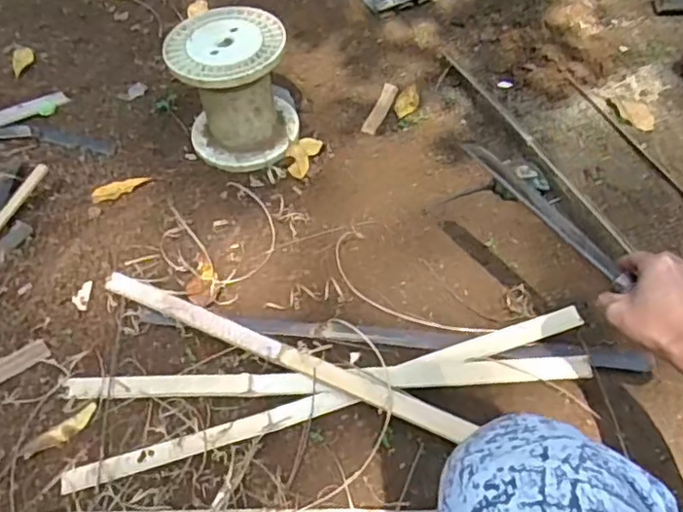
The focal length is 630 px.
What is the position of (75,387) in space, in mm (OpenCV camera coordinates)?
(-356, 176, 845)

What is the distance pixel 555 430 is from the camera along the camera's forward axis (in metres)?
0.369

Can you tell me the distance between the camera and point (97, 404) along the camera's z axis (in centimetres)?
83.2

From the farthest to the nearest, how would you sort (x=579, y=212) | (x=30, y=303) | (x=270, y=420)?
(x=579, y=212) > (x=30, y=303) > (x=270, y=420)

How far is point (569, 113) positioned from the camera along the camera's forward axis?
1177mm

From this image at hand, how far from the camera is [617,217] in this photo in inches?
39.21

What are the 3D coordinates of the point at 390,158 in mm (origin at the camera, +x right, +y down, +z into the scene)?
(87, -174, 1123)

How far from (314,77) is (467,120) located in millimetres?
337

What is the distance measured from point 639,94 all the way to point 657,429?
70.0 centimetres

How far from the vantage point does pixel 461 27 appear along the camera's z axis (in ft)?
4.555

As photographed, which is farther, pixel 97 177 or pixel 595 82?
pixel 595 82

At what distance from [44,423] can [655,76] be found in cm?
122.9

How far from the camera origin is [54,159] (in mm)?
1124

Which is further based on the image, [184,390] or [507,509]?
[184,390]

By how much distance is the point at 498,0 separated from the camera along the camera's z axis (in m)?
1.432

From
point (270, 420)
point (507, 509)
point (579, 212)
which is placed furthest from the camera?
point (579, 212)

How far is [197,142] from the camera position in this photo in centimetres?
116.8

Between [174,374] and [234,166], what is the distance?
41.7 cm

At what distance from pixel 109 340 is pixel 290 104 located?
0.585m

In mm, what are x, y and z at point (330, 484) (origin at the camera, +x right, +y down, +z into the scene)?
(-14, 276, 763)

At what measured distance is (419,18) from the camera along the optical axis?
1.421 meters

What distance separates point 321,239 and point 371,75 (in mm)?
460

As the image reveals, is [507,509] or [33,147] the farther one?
[33,147]
